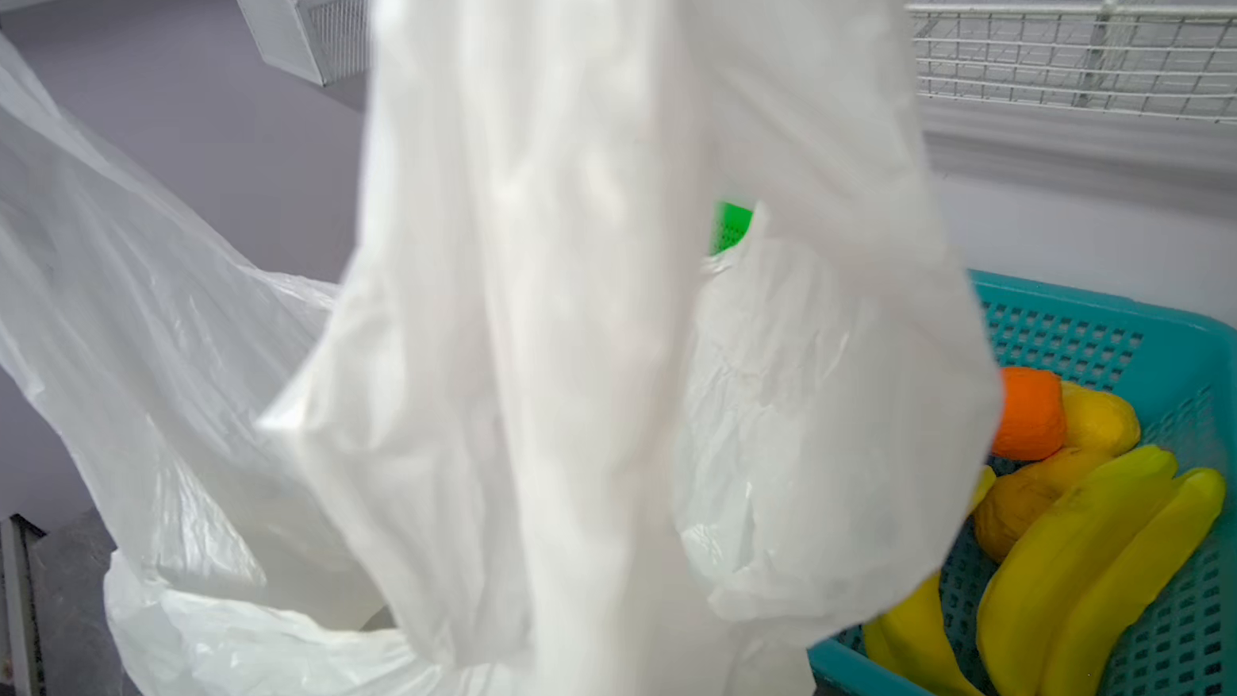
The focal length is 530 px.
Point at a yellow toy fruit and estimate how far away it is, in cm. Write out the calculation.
Pixel: (1027, 492)
Edges: (977, 541), (1075, 449)
Apparent size = √((1075 - 977)² + (541 - 449)²) = 134 px
Actual size ≈ 9.4 cm
Distance = focal length · actual size / apparent size = 530 · 9.4 / 134 = 37.2 cm
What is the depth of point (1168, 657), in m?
0.272
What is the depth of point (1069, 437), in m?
0.386
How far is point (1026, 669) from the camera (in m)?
0.300
